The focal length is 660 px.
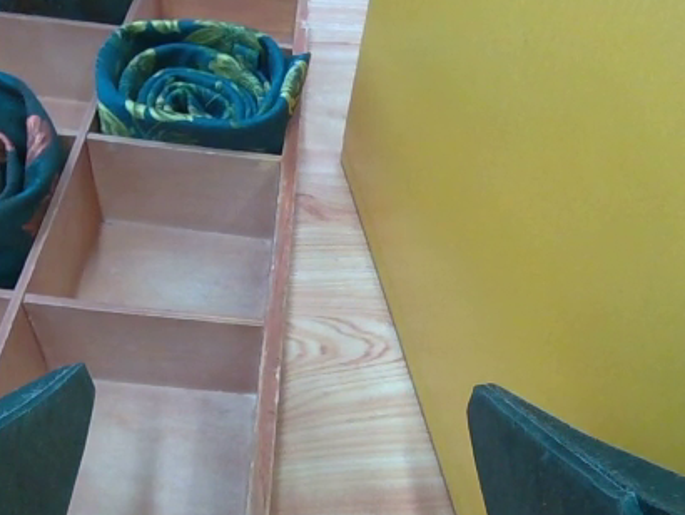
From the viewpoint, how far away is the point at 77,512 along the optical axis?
20.7cm

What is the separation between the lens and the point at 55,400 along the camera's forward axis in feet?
0.396

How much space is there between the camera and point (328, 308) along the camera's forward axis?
283 mm

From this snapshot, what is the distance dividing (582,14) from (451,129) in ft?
0.223

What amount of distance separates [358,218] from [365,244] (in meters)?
0.017

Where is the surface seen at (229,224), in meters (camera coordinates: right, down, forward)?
(-0.052, -0.015, 0.297)

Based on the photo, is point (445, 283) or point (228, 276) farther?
point (228, 276)

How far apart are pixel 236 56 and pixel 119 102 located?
0.070m

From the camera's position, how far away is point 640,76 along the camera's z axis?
5.31 inches

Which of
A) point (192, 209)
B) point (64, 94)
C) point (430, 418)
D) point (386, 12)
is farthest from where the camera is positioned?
point (64, 94)

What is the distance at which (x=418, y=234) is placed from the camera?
24.9cm

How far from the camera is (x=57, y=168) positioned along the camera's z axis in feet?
0.789

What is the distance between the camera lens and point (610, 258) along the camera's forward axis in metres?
0.144

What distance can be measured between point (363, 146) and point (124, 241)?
0.385 ft

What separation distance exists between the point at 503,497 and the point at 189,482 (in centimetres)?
13.0

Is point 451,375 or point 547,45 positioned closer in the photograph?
point 547,45

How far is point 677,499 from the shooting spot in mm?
84

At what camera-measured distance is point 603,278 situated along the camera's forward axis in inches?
5.76

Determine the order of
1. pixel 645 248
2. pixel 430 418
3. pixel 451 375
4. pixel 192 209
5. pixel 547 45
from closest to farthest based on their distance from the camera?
pixel 645 248, pixel 547 45, pixel 451 375, pixel 430 418, pixel 192 209

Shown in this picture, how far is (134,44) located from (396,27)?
0.125m

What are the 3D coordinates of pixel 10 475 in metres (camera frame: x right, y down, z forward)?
(-0.054, 0.036, 0.100)

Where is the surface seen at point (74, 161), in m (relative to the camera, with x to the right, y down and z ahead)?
(-0.106, -0.038, 0.252)

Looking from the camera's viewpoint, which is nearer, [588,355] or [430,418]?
[588,355]
